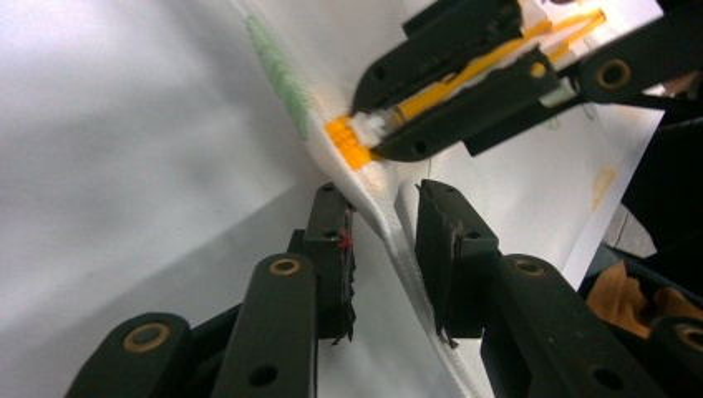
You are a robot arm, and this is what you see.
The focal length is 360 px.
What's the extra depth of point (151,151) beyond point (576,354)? 0.050 metres
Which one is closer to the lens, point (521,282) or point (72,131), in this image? point (521,282)
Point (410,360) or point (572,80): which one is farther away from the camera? point (410,360)
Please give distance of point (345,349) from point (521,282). 0.063 metres
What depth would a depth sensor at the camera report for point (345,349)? 0.107 metres
